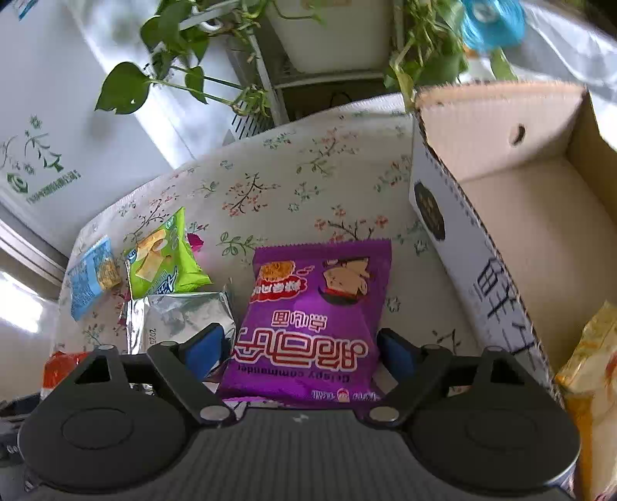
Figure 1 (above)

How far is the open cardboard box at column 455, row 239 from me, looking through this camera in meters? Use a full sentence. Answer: From the lens, the open cardboard box at column 455, row 239 is about 0.132 m away.
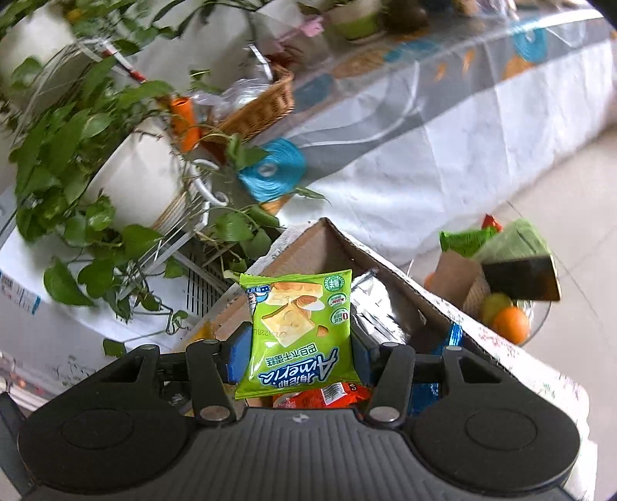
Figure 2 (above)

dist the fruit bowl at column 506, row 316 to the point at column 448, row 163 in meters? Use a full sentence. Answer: The 3D distance between the fruit bowl at column 506, row 316 and the point at column 448, row 163 comes to 0.286 m.
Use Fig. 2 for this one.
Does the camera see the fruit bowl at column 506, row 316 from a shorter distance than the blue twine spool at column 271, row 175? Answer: Yes.
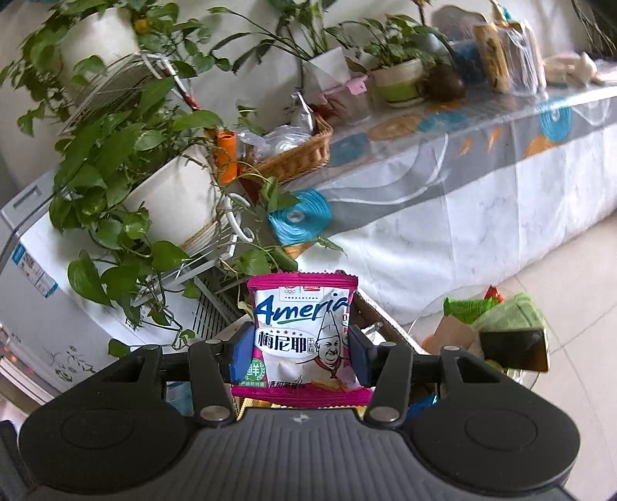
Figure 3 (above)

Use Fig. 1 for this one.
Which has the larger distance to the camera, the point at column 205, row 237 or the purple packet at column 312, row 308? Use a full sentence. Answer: Ranking the point at column 205, row 237 and the purple packet at column 312, row 308 by depth, the farther comes out as the point at column 205, row 237.
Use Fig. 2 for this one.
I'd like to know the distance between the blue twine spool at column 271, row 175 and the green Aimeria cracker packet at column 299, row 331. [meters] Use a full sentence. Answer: Taking depth into account, the blue twine spool at column 271, row 175 and the green Aimeria cracker packet at column 299, row 331 are 0.336 m apart.
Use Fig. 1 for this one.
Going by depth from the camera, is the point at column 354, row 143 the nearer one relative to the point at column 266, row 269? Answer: No.
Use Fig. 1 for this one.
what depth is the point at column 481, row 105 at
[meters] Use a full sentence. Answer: The z-distance from the camera to the point at column 481, row 105 is 0.123 m.
